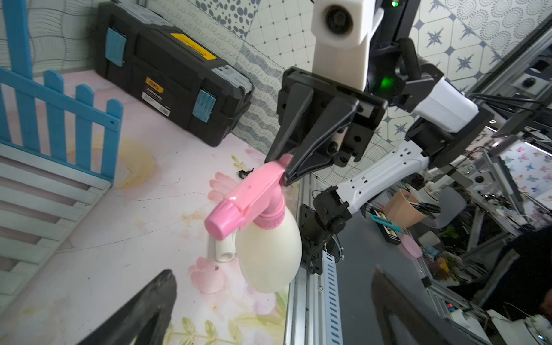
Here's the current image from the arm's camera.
what depth is the surface at x=60, y=65 at
1: 51.2 cm 2: 29.1 cm
Answer: 1
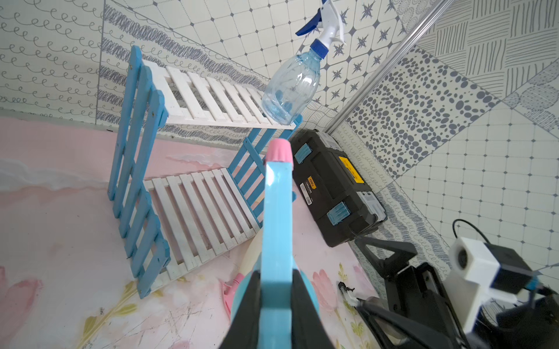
what depth is the surface at x=96, y=245 at
1: 11.5 cm 2: 19.6 cm 3: 33.5 cm
Answer: 3
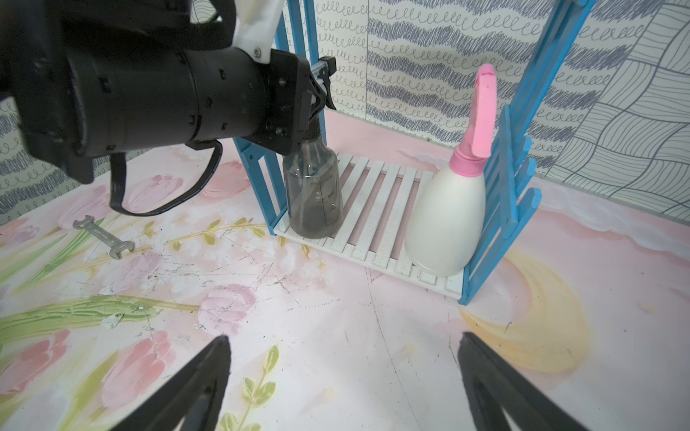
what depth is the surface at x=129, y=199 at
1: 46.0 cm 2: 74.7 cm
Answer: 1
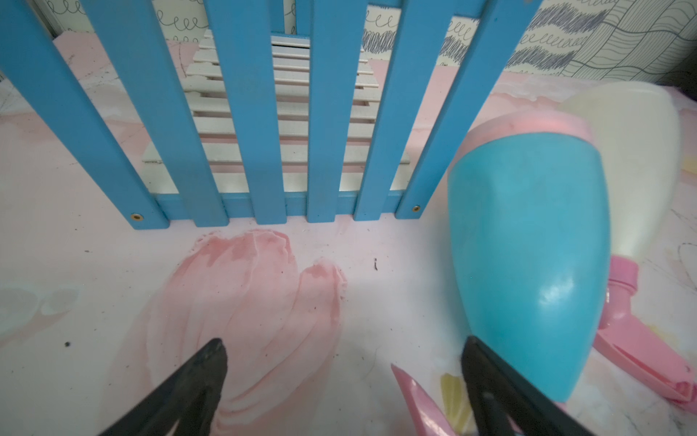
what depth is the surface at x=587, y=59 at
1: 44.2 cm 2: 7.6 cm 3: 24.6 cm 4: 13.7 cm
Answer: 1
